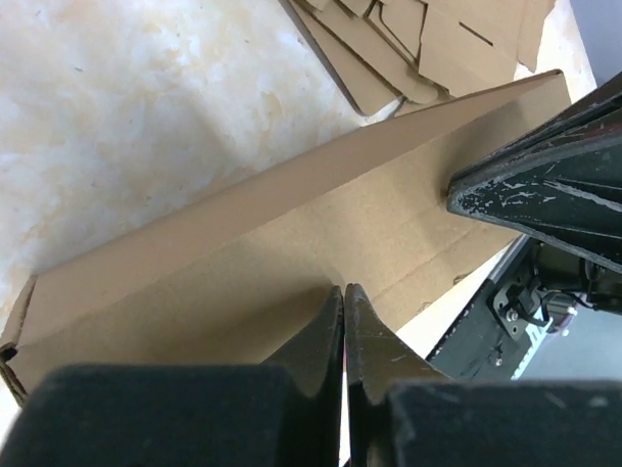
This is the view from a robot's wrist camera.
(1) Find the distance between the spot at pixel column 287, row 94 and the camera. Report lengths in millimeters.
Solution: around 340 mm
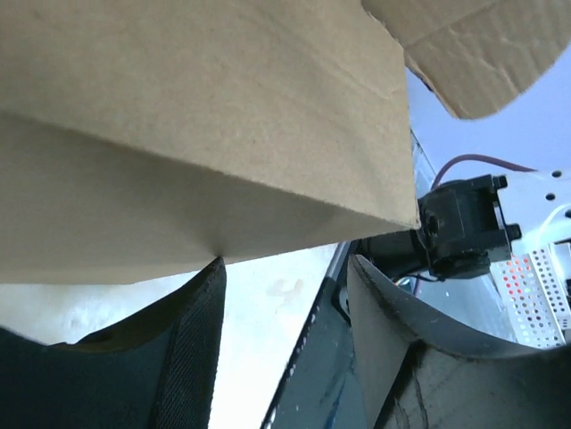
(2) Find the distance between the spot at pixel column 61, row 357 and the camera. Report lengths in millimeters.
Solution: around 43 mm
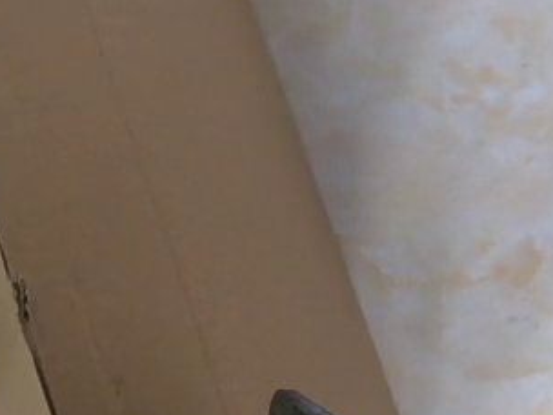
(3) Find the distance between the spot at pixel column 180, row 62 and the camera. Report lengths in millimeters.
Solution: around 247 mm
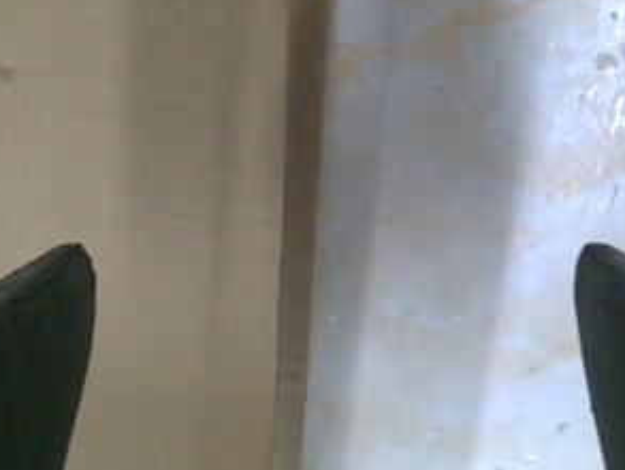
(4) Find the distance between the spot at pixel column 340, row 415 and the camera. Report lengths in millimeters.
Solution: around 217 mm
